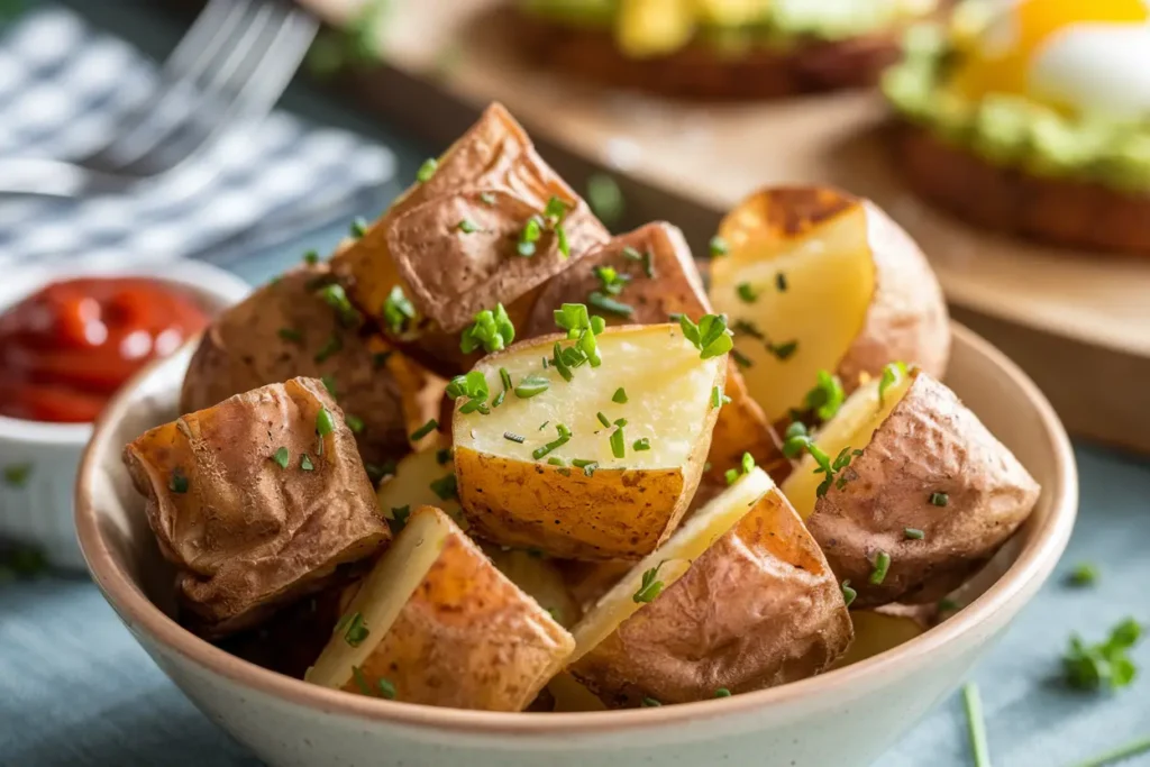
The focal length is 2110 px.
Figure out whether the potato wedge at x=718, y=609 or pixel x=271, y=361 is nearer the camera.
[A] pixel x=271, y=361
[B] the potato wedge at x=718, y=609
B
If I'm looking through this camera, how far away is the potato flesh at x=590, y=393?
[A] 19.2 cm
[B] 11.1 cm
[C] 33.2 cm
C
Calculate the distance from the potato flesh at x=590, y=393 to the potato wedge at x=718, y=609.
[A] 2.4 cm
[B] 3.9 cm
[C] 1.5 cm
B
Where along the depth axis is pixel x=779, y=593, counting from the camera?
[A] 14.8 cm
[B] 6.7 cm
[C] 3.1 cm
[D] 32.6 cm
D
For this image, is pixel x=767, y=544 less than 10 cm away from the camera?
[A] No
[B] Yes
A
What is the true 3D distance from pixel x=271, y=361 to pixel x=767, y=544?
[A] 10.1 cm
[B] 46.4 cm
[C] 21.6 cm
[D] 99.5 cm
A
